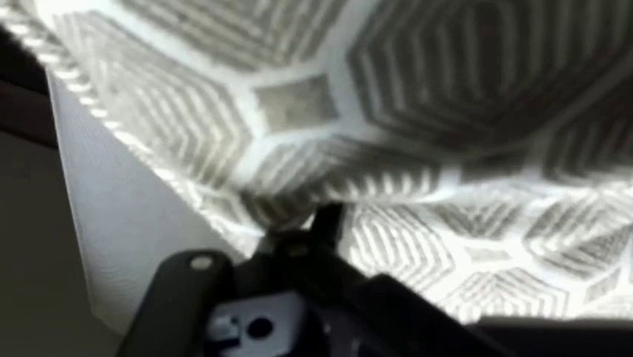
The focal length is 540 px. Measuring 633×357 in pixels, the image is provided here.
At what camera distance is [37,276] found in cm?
69.7

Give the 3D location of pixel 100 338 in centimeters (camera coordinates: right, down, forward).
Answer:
(-23.4, 17.5, 63.8)

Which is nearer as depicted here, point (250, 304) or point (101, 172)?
point (250, 304)

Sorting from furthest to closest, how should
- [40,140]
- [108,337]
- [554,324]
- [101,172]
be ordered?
[40,140], [108,337], [101,172], [554,324]

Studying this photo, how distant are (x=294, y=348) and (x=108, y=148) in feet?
1.258

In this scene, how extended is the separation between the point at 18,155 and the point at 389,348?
892mm

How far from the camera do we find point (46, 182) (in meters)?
0.813

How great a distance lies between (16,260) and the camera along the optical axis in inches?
28.09

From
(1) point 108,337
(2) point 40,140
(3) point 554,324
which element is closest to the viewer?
(3) point 554,324

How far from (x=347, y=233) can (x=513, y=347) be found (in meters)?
0.065

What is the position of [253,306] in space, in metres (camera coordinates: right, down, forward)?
(-0.013, 0.026, 0.115)

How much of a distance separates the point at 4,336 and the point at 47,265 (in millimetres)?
95

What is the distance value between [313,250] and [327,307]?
2.0 centimetres

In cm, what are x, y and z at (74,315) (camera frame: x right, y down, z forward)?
(-27.0, 15.3, 65.9)

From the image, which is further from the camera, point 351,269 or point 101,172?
point 101,172

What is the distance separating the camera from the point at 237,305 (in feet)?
0.371

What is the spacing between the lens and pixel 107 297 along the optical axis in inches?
22.87

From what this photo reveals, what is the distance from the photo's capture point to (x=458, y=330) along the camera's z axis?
0.084 metres

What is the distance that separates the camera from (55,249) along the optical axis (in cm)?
72.8

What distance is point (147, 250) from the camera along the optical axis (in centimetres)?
51.3

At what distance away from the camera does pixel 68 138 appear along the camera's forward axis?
475 millimetres

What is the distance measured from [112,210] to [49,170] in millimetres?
389

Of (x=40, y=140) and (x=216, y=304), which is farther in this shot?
(x=40, y=140)
